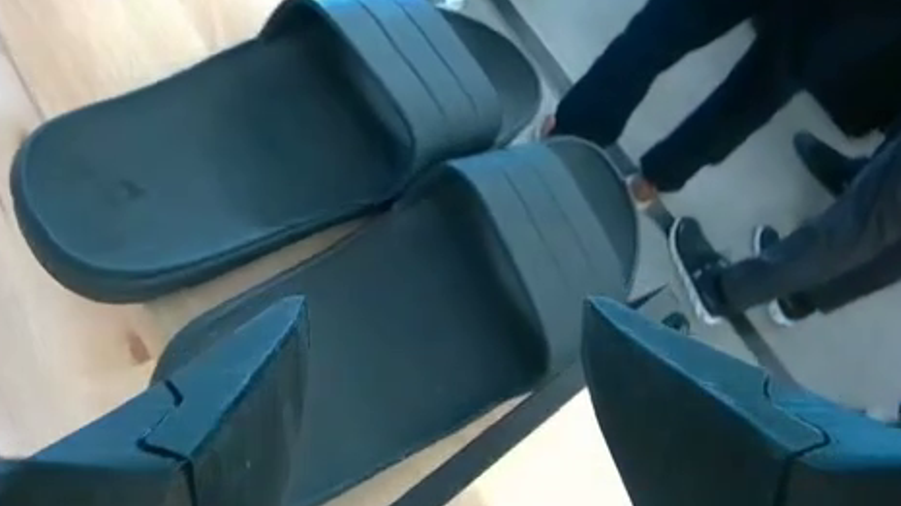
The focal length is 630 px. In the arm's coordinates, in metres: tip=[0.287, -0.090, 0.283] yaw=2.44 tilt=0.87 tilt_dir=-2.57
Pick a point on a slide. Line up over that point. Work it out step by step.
Slide: at (183, 177)
Spot straight below the gripper: (252, 463)
Offset right in the image ≈ -0.056 m
Offset up in the image ≈ 0.083 m
Image right, in the arm's axes = (cos(yaw), sin(yaw)) = (cos(2.44), sin(2.44)) = (-0.764, 0.645)
Image up, in the arm's axes = (-sin(yaw), cos(yaw)) = (-0.645, -0.764)
Move = offset right × image right + offset up × image up = -0.056 × (-0.764, 0.645) + 0.083 × (-0.645, -0.764) = (-0.011, -0.100) m
Goal = tip + move = (0.287, -0.090) + (-0.011, -0.100) = (0.276, -0.190) m
Length of the move = √((-0.011)² + (-0.100)²) = 0.101 m
Lined up before the move (within 0.02 m)? 0.101 ≥ 0.02, so no
